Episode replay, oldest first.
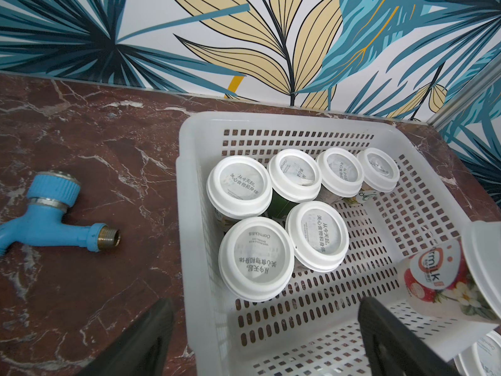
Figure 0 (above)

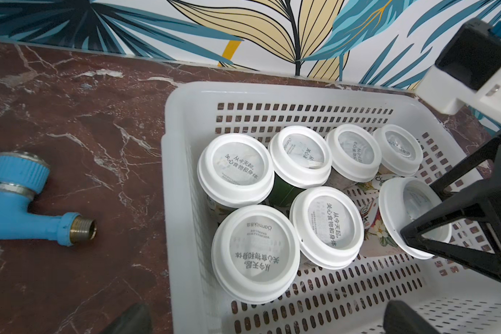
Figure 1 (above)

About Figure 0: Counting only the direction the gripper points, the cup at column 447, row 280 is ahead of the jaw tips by 5.1 centimetres.
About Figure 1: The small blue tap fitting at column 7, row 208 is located 24.6 centimetres from the end effector's fingertips.
